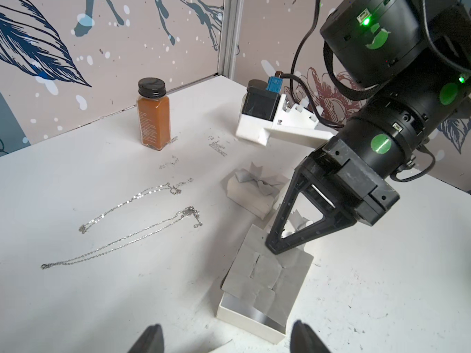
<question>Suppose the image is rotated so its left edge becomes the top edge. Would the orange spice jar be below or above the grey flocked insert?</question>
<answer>above</answer>
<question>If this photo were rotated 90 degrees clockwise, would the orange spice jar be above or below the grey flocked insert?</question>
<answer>above</answer>
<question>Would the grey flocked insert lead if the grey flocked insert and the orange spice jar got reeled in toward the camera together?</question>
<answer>yes</answer>
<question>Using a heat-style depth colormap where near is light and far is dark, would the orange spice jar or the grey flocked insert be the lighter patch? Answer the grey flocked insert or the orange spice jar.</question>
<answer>the grey flocked insert</answer>
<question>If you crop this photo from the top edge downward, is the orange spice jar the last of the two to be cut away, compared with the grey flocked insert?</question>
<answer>no</answer>
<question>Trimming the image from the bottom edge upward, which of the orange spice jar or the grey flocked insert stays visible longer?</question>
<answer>the orange spice jar</answer>
